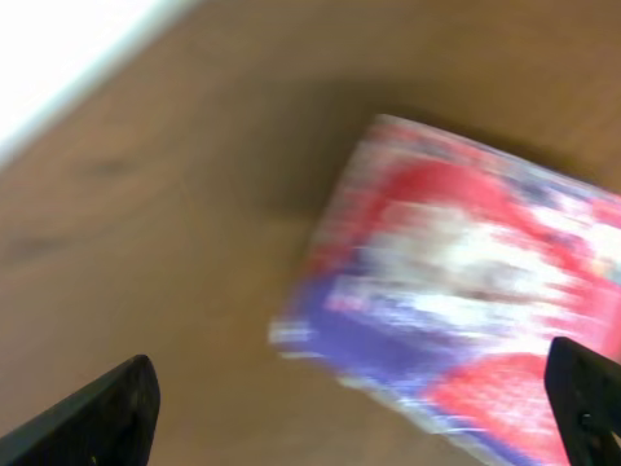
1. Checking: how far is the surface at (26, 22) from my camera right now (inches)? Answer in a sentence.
Along the camera's viewing axis, the surface at (26, 22) is 10.7 inches out.
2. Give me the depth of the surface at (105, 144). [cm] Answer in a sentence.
From where the picture was taken, the surface at (105, 144) is about 32.2 centimeters away.
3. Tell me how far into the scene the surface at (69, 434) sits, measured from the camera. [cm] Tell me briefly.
The depth of the surface at (69, 434) is 6.7 centimeters.
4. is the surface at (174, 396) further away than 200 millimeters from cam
yes
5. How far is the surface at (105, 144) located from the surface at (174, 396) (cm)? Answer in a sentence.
The direct distance between the surface at (105, 144) and the surface at (174, 396) works out to 19.0 centimeters.
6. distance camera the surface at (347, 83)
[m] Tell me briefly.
The surface at (347, 83) sits 0.280 meters from the camera.
